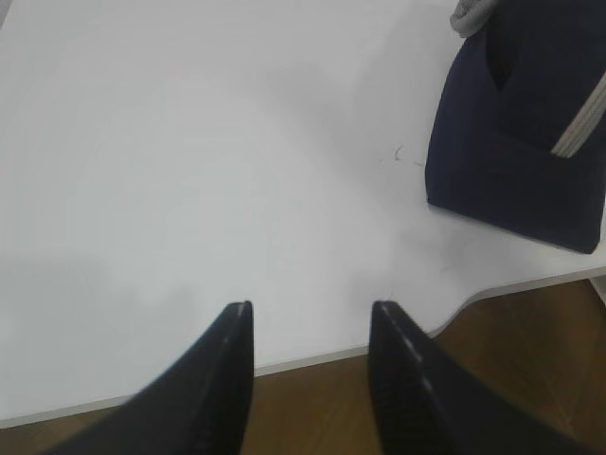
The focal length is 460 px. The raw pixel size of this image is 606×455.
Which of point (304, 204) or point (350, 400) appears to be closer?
point (304, 204)

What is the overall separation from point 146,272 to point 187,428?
0.338 meters

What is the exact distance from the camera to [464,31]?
39.1 centimetres

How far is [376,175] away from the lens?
1.437 feet

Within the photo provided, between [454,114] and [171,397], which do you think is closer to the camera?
[171,397]

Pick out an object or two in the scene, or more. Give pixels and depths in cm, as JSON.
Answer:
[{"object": "lunch bag", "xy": [521, 133], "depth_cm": 31.4}]

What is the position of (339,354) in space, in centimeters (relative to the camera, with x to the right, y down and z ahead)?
(2.7, 10.6, 34.5)

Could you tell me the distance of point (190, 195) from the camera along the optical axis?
0.431m

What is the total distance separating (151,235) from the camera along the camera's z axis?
40.6 cm

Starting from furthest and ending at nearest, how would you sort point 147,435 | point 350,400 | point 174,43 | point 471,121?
point 350,400, point 174,43, point 471,121, point 147,435

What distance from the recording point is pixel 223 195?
0.430 meters

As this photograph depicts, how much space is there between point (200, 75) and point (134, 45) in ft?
0.341

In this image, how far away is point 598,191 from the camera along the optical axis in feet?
1.148

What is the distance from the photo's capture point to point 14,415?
0.323 m

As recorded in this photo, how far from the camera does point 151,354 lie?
345 millimetres

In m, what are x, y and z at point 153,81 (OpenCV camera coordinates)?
(-0.169, -0.148, 0.532)

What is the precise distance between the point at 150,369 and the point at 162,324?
34mm

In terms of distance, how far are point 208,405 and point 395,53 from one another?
1.770 feet
